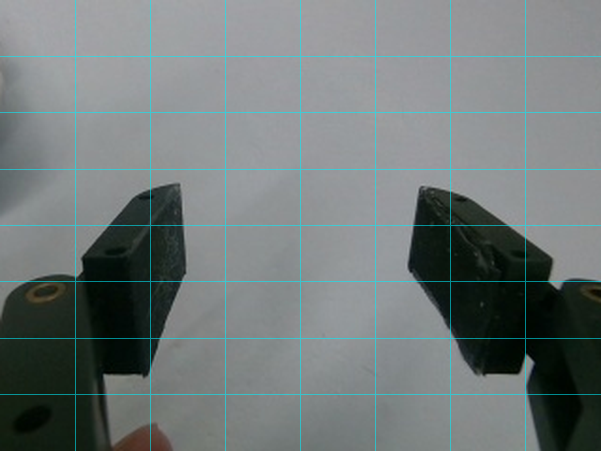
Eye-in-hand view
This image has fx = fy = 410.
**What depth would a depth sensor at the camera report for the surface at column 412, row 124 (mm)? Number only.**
214

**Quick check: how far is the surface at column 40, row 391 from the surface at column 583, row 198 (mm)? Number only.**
247

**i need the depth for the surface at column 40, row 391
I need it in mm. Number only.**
51

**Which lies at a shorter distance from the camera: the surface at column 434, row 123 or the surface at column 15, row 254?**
surface at column 15, row 254

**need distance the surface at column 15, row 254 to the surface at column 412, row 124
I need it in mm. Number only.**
189

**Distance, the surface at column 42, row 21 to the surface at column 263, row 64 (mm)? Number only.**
112

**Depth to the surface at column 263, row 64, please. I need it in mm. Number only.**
210

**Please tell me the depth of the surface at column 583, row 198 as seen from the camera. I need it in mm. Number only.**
218

